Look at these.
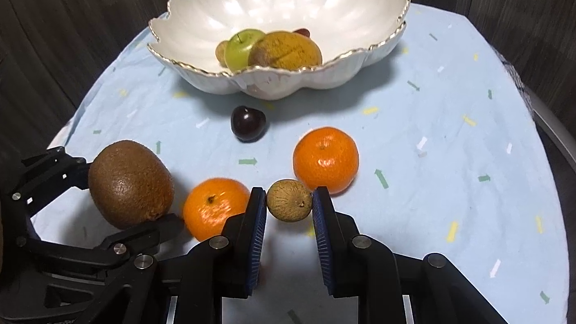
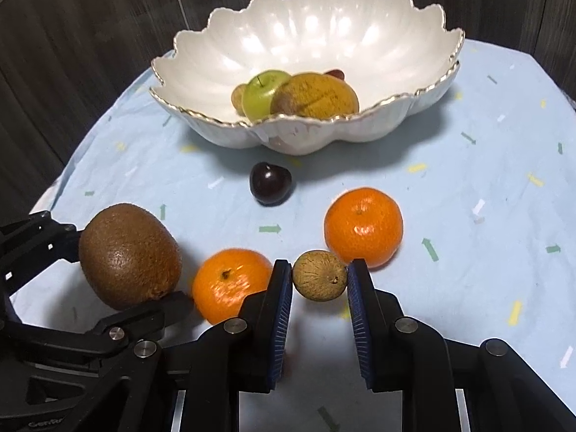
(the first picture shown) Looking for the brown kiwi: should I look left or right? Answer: Left.
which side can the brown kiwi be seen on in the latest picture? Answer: Left.
